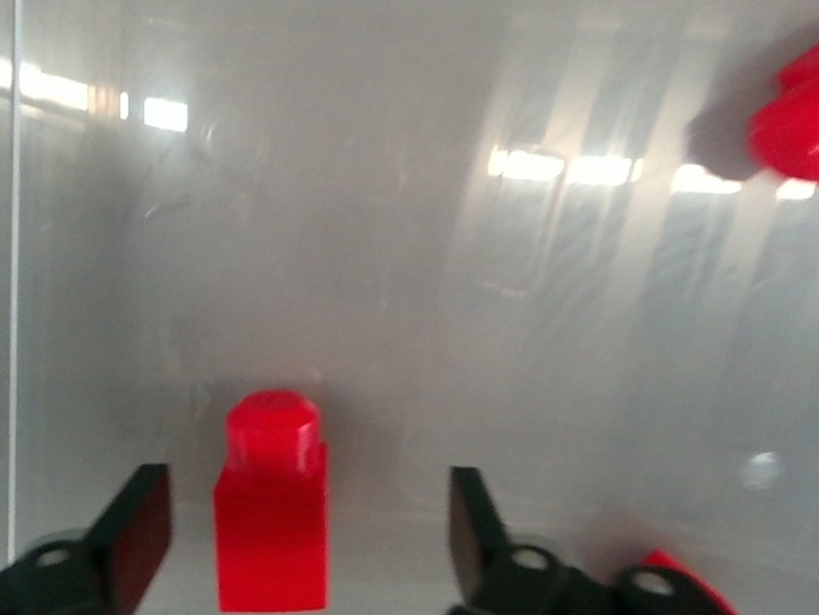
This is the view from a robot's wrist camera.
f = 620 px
Query: What is the real-world size of the red block at its longest?
Result: about 6.0 cm
Query: Planning a pinch grasp: is the red block narrower than the 2 cm finger gap? True or false?
Result: false
